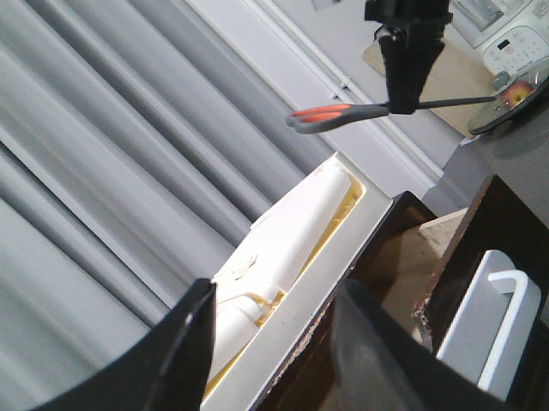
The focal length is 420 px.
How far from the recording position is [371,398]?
78mm

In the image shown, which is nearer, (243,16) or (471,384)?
(471,384)

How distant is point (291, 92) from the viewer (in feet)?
3.682

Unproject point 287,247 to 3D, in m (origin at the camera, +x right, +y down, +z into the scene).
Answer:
(0.011, 0.049, 0.349)

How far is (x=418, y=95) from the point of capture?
38.6 centimetres

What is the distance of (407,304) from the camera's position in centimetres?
40.7

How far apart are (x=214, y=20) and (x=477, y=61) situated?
31.78 inches

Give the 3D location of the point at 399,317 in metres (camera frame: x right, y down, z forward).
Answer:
(0.117, 0.121, 0.398)

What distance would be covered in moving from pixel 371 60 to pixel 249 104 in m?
0.425

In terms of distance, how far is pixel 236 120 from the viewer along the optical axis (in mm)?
1022

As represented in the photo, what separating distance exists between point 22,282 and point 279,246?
56.9 cm

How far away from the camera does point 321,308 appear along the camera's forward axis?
32.8 cm

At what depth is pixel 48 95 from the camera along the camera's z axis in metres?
0.831

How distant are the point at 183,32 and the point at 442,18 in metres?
0.869

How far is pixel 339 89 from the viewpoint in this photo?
1170mm

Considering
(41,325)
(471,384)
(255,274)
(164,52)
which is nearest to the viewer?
(471,384)

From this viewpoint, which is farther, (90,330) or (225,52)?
(225,52)

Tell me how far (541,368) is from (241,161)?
737 millimetres

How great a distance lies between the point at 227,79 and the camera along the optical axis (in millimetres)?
1074

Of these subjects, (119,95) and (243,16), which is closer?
(119,95)

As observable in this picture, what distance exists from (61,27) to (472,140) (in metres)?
1.040

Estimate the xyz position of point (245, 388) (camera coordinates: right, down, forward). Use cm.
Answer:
(-2.0, 13.5, 28.8)

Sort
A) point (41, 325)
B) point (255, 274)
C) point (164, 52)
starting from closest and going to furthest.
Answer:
point (255, 274) → point (41, 325) → point (164, 52)
